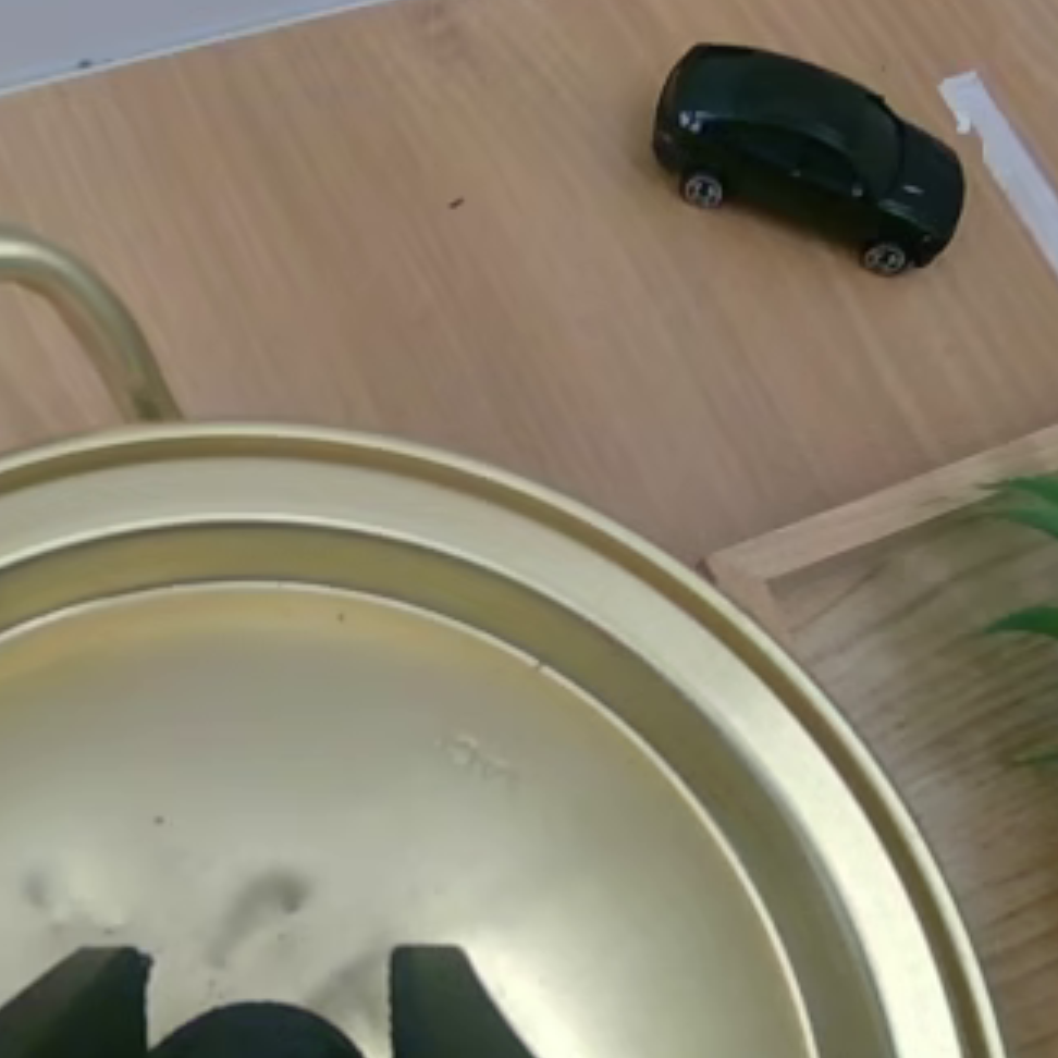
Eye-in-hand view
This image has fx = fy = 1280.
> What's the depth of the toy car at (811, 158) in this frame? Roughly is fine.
256mm
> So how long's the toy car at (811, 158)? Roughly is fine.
68mm
